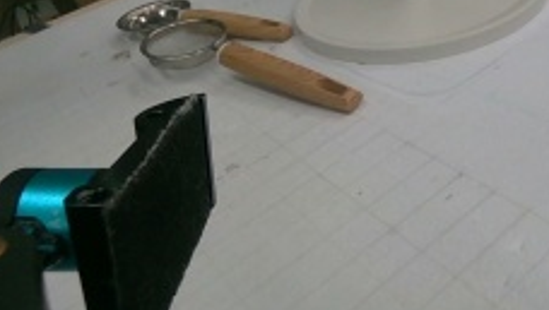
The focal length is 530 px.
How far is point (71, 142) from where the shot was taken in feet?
1.284

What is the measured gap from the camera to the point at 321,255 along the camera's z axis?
0.787 feet

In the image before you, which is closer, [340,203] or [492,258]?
[492,258]

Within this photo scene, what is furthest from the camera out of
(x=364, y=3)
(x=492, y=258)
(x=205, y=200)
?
(x=364, y=3)

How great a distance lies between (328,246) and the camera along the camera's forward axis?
24.3cm

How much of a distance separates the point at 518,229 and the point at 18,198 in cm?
19.8

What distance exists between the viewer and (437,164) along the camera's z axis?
26.2 centimetres

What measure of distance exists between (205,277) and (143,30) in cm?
33.5

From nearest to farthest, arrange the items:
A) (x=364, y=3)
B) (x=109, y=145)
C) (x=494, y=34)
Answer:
(x=494, y=34) < (x=109, y=145) < (x=364, y=3)

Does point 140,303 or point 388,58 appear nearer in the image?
point 140,303

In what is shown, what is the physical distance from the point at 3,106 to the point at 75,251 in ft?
1.494

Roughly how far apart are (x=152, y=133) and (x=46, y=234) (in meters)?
0.021

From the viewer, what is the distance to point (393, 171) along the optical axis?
0.877 feet

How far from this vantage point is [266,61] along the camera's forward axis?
0.357 m

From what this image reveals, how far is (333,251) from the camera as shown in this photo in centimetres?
24.0

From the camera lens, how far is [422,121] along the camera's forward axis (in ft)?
0.962

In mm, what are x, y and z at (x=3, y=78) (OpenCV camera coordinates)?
(-259, -76, 534)

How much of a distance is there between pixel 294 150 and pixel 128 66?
0.230 m

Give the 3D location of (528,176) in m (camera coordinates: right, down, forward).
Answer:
(0.120, 0.011, 0.237)

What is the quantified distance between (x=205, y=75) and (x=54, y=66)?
19.4cm

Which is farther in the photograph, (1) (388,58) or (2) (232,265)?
(1) (388,58)

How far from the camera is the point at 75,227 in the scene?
0.232ft

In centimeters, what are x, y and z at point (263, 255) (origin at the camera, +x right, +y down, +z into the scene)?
(-0.4, 4.6, 25.1)
